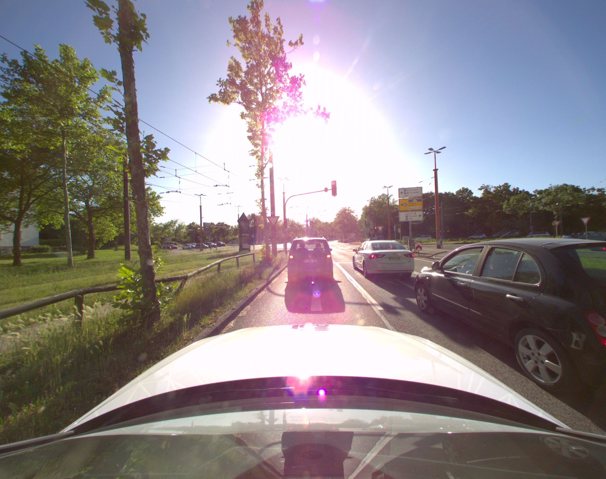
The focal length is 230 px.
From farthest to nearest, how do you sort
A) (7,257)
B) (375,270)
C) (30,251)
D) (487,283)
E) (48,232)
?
(48,232) > (30,251) > (7,257) > (375,270) > (487,283)

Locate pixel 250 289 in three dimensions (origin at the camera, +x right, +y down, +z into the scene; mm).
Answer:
(-1599, 1417, 6342)

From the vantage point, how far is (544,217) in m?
54.7

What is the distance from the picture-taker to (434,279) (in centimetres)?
427

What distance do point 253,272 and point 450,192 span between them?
7691 centimetres

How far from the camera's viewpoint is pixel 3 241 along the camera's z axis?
3533 centimetres

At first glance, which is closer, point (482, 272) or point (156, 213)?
point (482, 272)

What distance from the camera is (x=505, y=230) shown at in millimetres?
47974

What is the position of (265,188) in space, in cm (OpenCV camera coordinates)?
(-230, -273, 1265)

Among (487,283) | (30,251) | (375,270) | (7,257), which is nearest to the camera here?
(487,283)

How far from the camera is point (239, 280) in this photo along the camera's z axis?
7.08 meters

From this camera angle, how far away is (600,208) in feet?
166

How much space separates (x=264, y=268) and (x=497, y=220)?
6992 centimetres

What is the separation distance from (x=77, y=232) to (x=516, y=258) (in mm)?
50296

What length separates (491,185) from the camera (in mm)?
62187

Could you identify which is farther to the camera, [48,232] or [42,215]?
[48,232]

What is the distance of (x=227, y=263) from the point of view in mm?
14655

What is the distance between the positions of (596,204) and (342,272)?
7335cm

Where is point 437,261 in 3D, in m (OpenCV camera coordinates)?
(2.45, 0.44, 4.27)

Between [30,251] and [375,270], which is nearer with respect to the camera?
[375,270]

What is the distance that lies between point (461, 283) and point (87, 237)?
43.4 m

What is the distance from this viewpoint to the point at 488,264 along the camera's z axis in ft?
10.8

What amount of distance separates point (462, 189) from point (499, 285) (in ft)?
260
